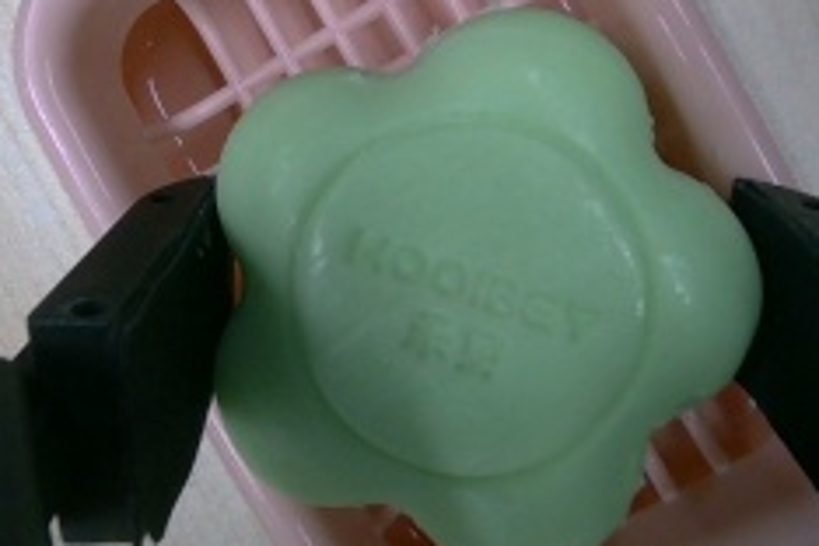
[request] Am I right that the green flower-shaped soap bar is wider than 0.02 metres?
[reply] Yes
